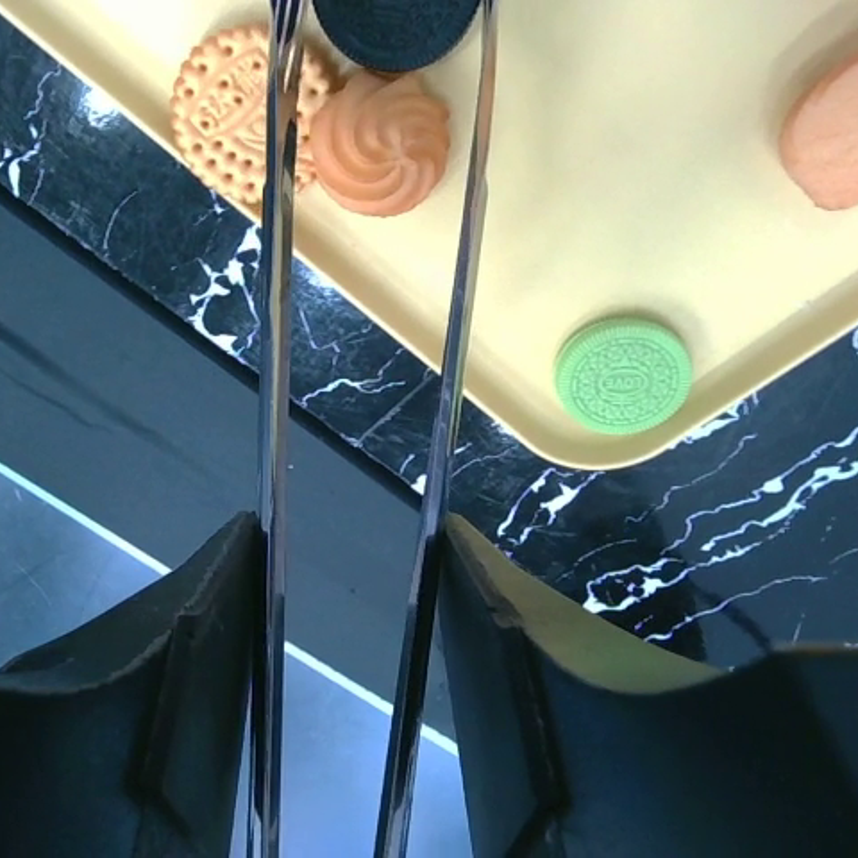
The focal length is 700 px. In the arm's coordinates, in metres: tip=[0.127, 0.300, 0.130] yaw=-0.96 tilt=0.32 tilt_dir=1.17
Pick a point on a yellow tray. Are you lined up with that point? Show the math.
Yellow tray: pixel (640, 192)
Going straight down, the gripper lands at: (409, 305)
Gap right in the image ≈ 0.069 m
Gap up in the image ≈ 0.042 m
Image right, in the arm's axes = (cos(yaw), sin(yaw)) = (cos(-0.96), sin(-0.96)) = (0.574, -0.819)
Image up, in the arm's axes = (-sin(yaw), cos(yaw)) = (0.819, 0.574)
Move = gap right × image right + gap up × image up = 0.069 × (0.574, -0.819) + 0.042 × (0.819, 0.574) = (0.074, -0.032) m
Target = tip + move = (0.127, 0.300) + (0.074, -0.032) = (0.201, 0.268) m
Distance to move = √(0.074² + (-0.032)²) = 0.081 m
Lined up (within 0.02 m)? 0.081 ≥ 0.02, so no
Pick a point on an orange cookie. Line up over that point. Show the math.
Orange cookie: pixel (218, 88)
Going straight down, the gripper lands at: (409, 305)
Gap right in the image ≈ -0.056 m
Gap up in the image ≈ 0.071 m
Image right, in the arm's axes = (cos(yaw), sin(yaw)) = (cos(-0.96), sin(-0.96)) = (0.574, -0.819)
Image up, in the arm's axes = (-sin(yaw), cos(yaw)) = (0.819, 0.574)
Move = gap right × image right + gap up × image up = -0.056 × (0.574, -0.819) + 0.071 × (0.819, 0.574) = (0.026, 0.087) m
Target = tip + move = (0.127, 0.300) + (0.026, 0.087) = (0.153, 0.387) m
Distance to move = √(0.026² + 0.087²) = 0.091 m
Lined up to begin with (within 0.02 m)? 0.091 ≥ 0.02, so no
